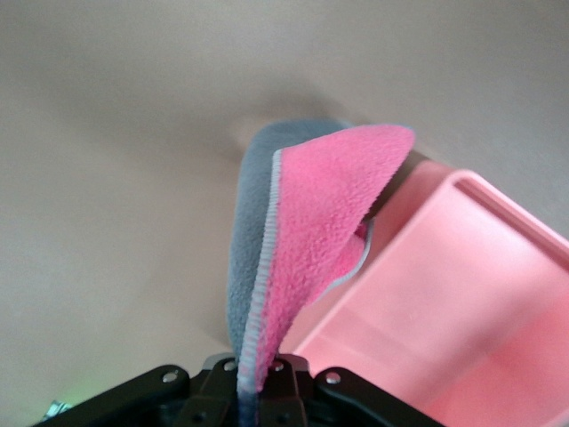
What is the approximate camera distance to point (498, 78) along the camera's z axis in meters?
0.317

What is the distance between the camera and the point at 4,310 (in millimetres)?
479

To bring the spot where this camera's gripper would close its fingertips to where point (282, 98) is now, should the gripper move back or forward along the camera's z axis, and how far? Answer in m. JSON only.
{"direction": "forward", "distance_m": 0.179}

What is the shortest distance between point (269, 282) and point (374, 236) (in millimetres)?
224

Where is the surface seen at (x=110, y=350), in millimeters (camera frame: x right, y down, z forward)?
(-250, 194, 486)

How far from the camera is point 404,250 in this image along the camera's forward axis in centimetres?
38.5

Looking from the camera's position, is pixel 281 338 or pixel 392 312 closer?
pixel 281 338

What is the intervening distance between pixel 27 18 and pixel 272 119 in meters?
0.264

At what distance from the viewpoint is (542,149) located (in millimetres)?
335

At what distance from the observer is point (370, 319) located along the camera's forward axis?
421 mm

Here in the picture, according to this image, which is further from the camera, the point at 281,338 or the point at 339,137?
the point at 339,137

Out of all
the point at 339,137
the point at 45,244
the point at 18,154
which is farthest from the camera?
the point at 45,244

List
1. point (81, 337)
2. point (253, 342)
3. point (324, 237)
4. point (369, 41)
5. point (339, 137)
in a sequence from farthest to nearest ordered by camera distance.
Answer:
1. point (81, 337)
2. point (369, 41)
3. point (339, 137)
4. point (324, 237)
5. point (253, 342)

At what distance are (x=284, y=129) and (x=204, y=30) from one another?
12.1 cm

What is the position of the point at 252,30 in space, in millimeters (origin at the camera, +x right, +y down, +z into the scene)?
(-33, -175, 324)

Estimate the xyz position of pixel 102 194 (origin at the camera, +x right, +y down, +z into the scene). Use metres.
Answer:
(-0.215, -0.024, 0.401)

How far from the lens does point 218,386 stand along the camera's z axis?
0.348 ft

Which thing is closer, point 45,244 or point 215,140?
point 215,140

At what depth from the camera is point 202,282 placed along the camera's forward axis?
1.408ft

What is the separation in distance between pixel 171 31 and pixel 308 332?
31.7 centimetres

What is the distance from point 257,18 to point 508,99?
0.815 ft

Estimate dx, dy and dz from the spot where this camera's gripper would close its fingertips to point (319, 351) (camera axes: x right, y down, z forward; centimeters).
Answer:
(5.4, 11.8, 28.2)

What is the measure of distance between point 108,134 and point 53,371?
384 millimetres

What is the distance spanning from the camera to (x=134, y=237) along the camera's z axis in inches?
16.39

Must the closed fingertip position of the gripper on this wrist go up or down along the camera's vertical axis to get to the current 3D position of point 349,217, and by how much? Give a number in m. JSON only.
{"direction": "up", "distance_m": 0.059}

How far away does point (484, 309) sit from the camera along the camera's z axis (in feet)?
1.311

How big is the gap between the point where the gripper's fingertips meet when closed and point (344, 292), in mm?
157
